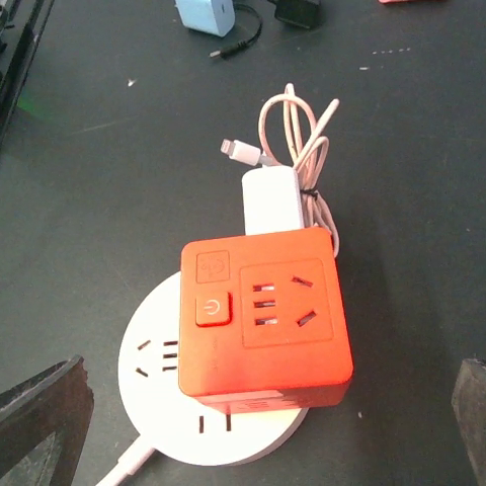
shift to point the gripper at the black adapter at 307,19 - 31 mm to the right; 98 mm up
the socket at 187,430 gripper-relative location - 37 mm to the left; 83 mm down; 52 mm forward
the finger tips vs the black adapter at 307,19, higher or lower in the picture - lower
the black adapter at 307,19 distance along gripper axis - 320 mm
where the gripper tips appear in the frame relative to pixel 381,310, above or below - below
